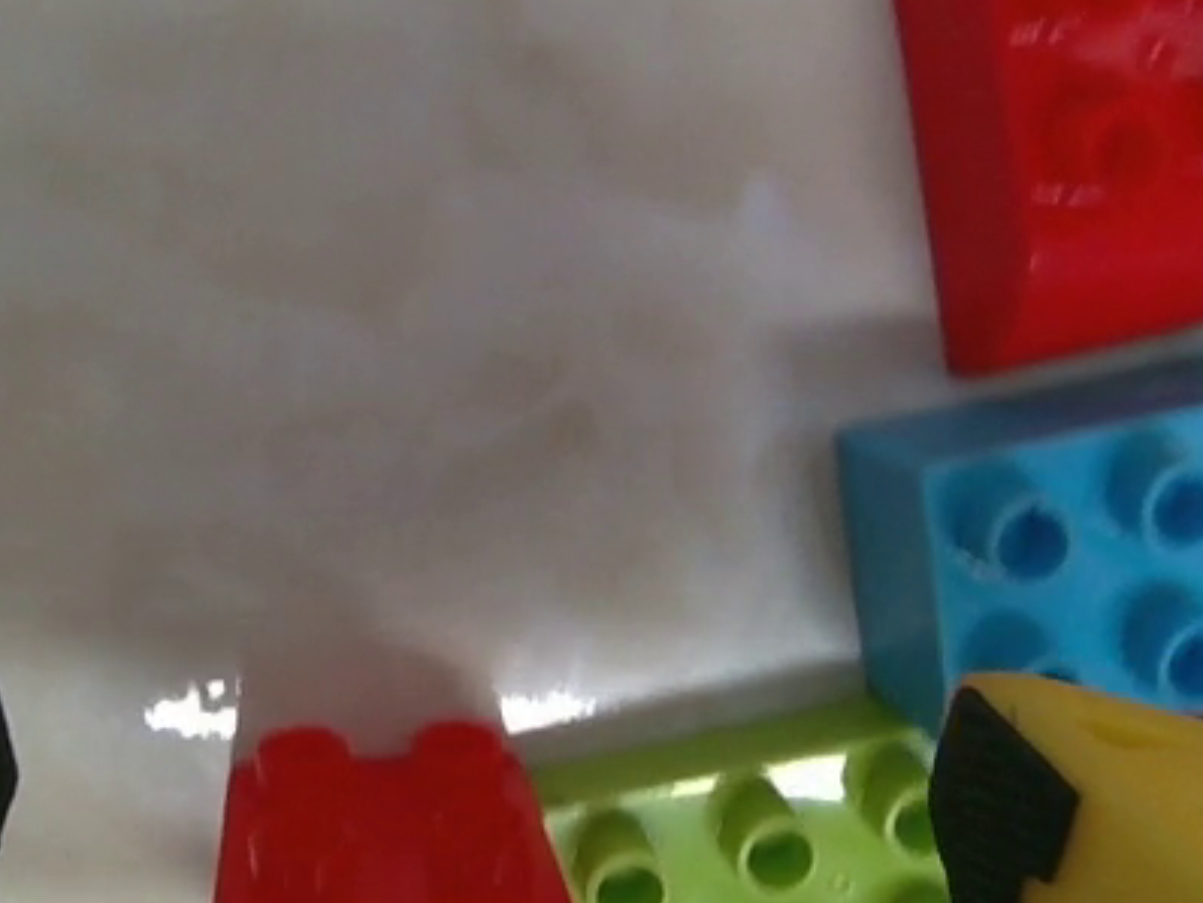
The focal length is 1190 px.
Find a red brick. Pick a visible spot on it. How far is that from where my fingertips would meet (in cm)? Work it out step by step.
Where the fingertips would meet: at (467, 724), depth ≈ 9.4 cm
Red brick: at (394, 886), depth ≈ 11.0 cm
Forward = object depth − fingertip depth = 11.0 − 9.4 = 1.6 cm
Right of the fingertips ≈ -0.7 cm
Down from the fingertips ≈ 2.1 cm
Total distance = √(forward² + right² + down²) = √(1.6² + (-0.7)² + 2.1²) = 2.7 cm
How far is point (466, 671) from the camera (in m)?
0.129
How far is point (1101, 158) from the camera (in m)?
0.113
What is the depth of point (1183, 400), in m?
0.121
